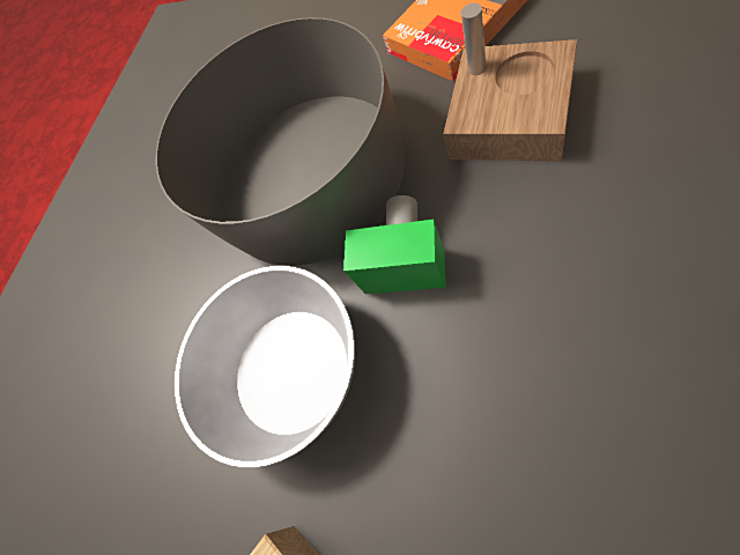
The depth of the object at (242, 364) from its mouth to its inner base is 4.4 cm.
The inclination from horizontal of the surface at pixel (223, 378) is 64°.
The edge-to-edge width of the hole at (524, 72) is 4.2 cm.
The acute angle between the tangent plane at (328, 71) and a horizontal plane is 86°.
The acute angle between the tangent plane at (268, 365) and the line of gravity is 90°.
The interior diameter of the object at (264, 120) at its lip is 18.7 cm.
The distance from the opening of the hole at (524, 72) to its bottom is 0.4 cm.
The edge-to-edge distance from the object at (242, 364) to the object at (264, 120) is 1.8 cm.
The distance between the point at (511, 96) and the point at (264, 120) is 24.0 cm.
